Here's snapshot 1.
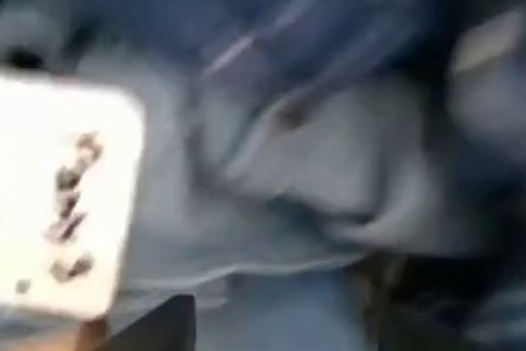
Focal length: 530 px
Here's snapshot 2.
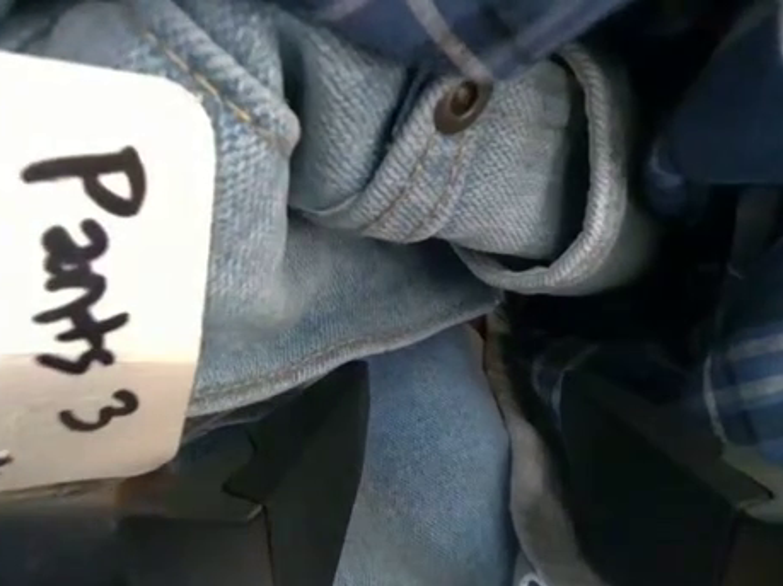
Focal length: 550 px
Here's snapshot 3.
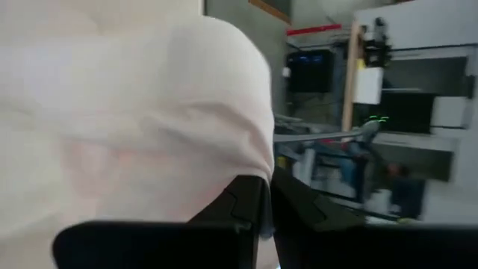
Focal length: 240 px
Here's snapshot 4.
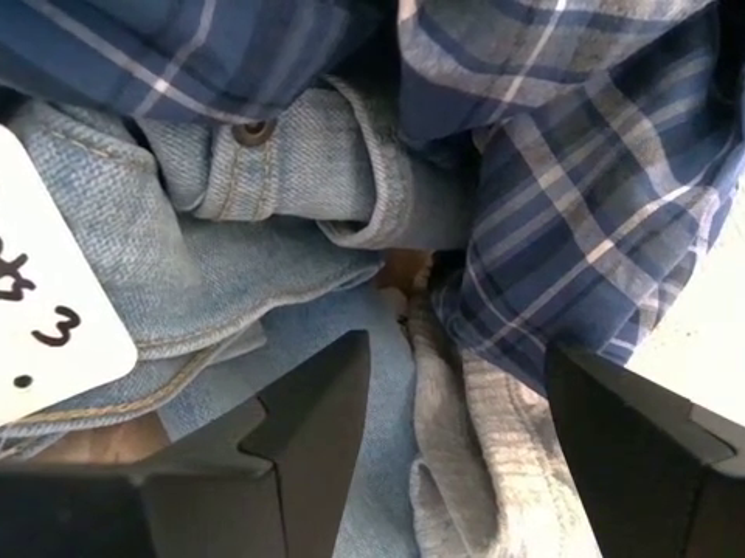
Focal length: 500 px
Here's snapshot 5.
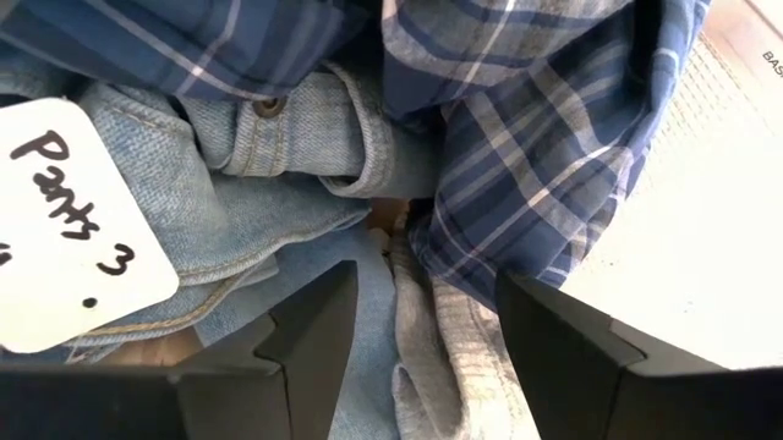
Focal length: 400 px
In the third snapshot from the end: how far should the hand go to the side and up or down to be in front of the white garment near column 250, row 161 Left by 0.5 centimeters / up by 1.0 centimeters.
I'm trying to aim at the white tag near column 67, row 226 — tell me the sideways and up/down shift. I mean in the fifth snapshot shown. Left by 7.8 centimeters / up by 2.6 centimeters.
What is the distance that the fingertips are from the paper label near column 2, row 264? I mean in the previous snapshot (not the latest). About 8.5 centimeters.
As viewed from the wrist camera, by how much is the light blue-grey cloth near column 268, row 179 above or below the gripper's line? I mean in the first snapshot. Up by 2.9 centimeters.
